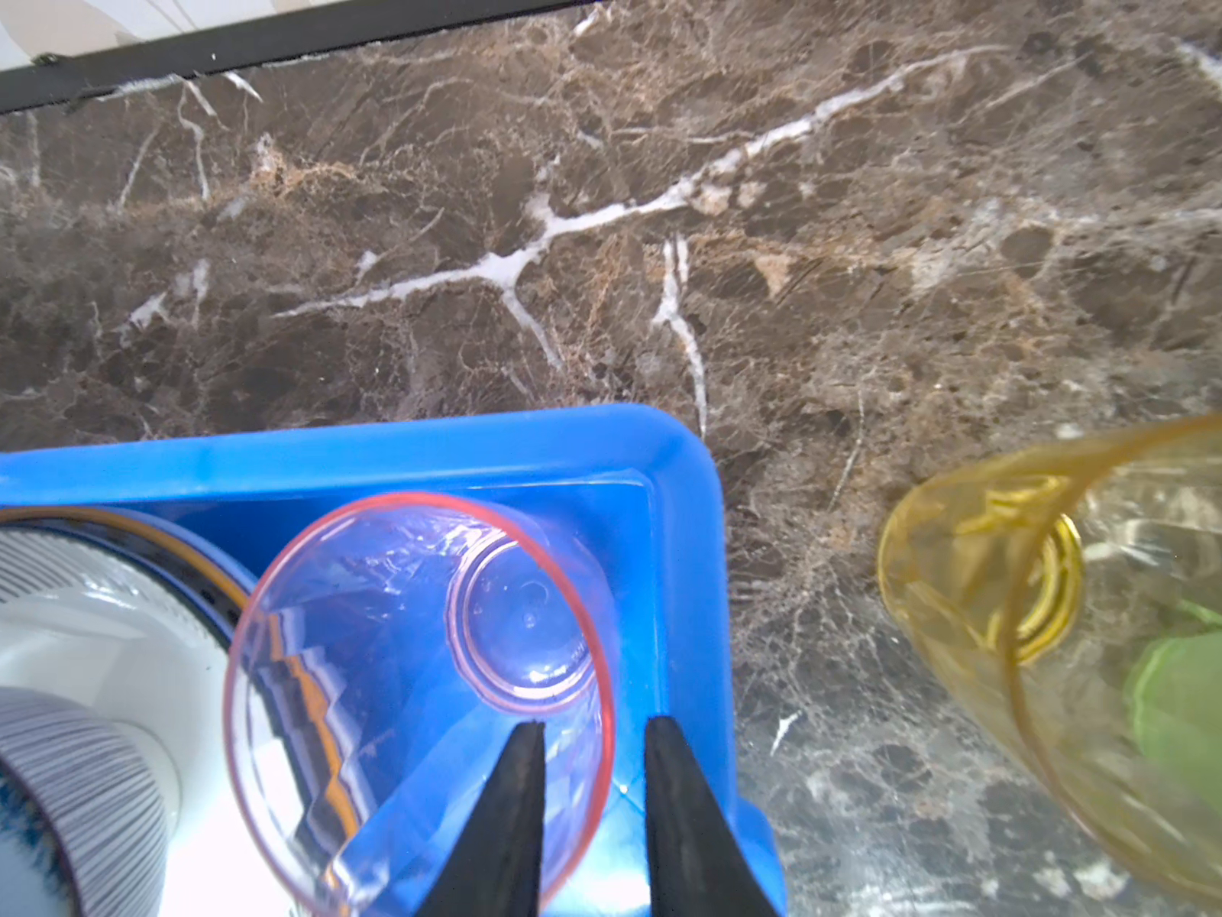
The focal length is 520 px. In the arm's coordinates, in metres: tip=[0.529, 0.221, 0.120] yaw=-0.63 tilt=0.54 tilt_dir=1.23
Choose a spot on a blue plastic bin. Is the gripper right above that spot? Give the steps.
Blue plastic bin: pixel (608, 469)
Where the gripper would land: (635, 609)
Gap right in the image ≈ 0.003 m
Gap up in the image ≈ 0.048 m
Image right, in the arm's axes = (cos(yaw), sin(yaw)) = (cos(-0.63), sin(-0.63)) = (0.808, -0.589)
Image up, in the arm's axes = (-sin(yaw), cos(yaw)) = (0.589, 0.808)
Move = gap right × image right + gap up × image up = 0.003 × (0.808, -0.589) + 0.048 × (0.589, 0.808) = (0.031, 0.037) m
New position = tip + move = (0.529, 0.221) + (0.031, 0.037) = (0.560, 0.258) m
Distance to move = √(0.031² + 0.037²) = 0.048 m
Lined up (within 0.02 m)? 0.048 ≥ 0.02, so no
